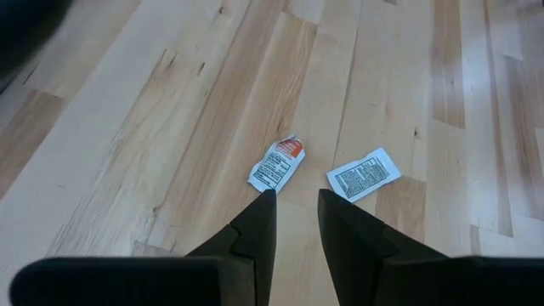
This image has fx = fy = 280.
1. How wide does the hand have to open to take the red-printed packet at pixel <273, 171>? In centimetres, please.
2.7 centimetres
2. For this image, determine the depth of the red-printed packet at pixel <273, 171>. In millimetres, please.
221 millimetres
